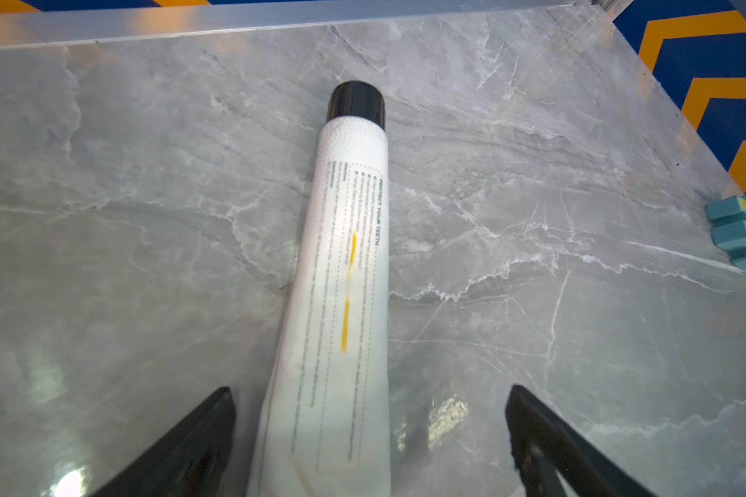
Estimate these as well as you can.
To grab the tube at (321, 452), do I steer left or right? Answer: left
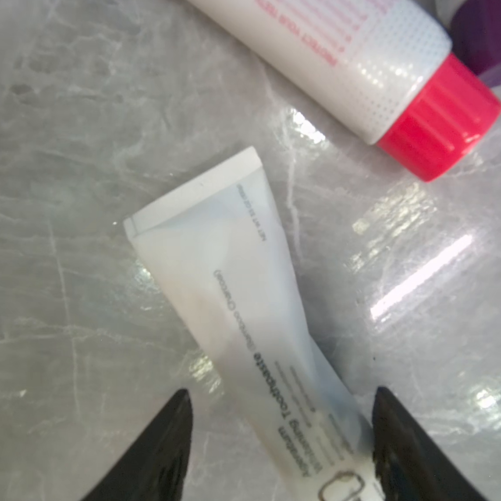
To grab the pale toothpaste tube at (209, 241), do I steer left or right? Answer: left
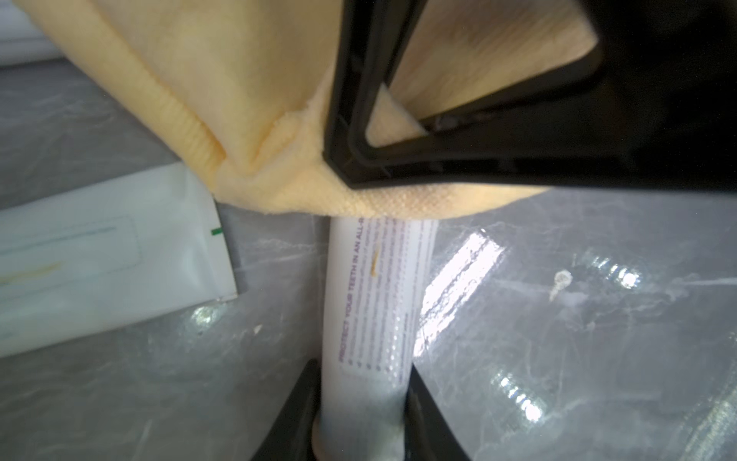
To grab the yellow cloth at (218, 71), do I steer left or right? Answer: left
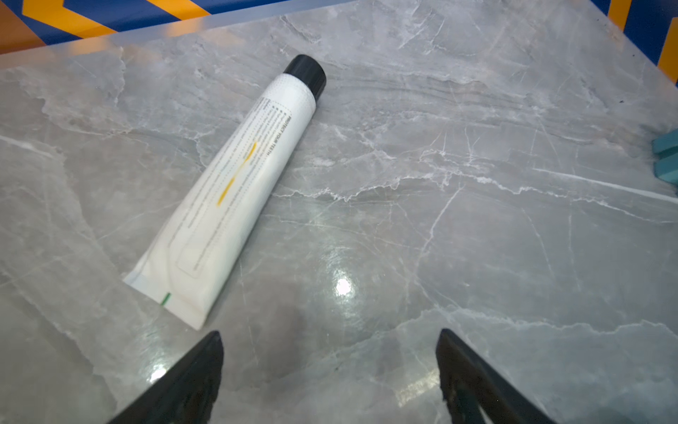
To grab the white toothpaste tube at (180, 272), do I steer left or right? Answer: left
